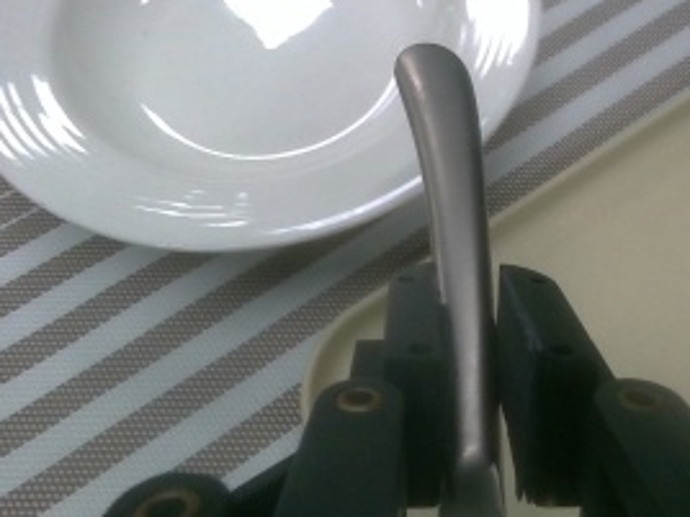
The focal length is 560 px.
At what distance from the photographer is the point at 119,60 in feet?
0.784

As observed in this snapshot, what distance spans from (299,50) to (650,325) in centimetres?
17.3

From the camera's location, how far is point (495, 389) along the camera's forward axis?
93 mm

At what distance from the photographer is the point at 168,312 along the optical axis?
0.199 meters

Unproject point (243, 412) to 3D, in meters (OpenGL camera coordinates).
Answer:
(-0.032, -0.050, -0.183)

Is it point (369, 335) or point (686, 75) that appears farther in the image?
point (686, 75)

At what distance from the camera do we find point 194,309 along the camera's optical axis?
0.199 m

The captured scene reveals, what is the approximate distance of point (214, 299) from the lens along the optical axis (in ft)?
0.656

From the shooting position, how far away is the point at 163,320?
198mm

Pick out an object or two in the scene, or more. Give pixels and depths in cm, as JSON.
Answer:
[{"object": "handle", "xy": [454, 214], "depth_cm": 9.4}, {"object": "plate", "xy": [243, 86], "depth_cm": 23.2}]

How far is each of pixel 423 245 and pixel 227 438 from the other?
9.2 cm

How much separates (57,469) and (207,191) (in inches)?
3.85

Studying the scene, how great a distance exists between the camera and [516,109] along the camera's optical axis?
0.723ft

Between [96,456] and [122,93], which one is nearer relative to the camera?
[96,456]

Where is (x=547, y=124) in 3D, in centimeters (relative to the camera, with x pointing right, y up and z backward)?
(8.1, 5.3, -21.6)

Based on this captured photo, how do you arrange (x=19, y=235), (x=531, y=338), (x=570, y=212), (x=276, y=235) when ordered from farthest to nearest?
1. (x=19, y=235)
2. (x=570, y=212)
3. (x=276, y=235)
4. (x=531, y=338)

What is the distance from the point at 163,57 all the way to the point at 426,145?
0.177m

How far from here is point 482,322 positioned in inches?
3.72
